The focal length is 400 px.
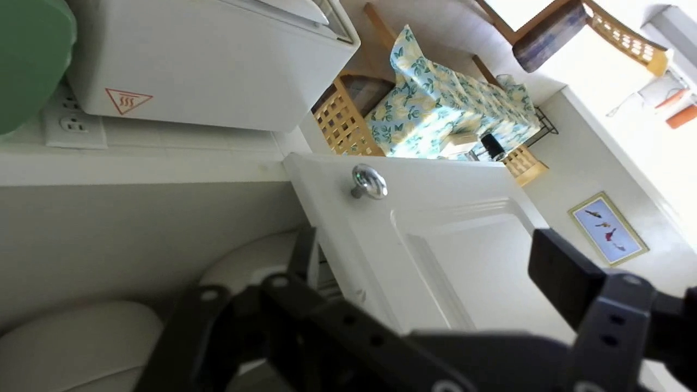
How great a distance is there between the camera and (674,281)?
13.515 ft

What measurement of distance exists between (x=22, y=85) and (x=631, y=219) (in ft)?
16.960

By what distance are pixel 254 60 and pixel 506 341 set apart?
53.3 centimetres

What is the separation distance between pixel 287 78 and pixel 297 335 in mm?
562

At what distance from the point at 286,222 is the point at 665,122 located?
6.033 m

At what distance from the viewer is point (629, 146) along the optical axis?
459.0 cm

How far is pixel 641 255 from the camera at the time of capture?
4272 mm

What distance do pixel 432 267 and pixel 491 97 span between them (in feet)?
7.662

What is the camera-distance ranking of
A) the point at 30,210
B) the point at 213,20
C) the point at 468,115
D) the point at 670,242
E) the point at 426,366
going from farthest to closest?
1. the point at 670,242
2. the point at 468,115
3. the point at 213,20
4. the point at 30,210
5. the point at 426,366

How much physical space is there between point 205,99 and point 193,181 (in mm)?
378

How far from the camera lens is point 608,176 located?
4438mm

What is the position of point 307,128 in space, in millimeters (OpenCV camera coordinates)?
(-92, -147, 862)

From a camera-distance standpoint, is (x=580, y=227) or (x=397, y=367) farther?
(x=580, y=227)

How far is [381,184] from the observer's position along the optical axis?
292 mm

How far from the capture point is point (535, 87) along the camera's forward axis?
419.6 centimetres

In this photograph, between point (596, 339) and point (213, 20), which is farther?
point (213, 20)

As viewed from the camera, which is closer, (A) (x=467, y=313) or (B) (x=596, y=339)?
(B) (x=596, y=339)

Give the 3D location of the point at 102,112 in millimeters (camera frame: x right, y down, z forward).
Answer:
(-318, -108, 514)

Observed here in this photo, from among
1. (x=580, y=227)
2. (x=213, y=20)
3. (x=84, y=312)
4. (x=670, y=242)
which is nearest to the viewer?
(x=84, y=312)

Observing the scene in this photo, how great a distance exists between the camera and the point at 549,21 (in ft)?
7.673

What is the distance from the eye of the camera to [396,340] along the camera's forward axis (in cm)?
8.5

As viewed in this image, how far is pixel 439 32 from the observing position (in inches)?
100.02

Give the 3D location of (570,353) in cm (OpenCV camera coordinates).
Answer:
(4.3, 3.1, 7.9)
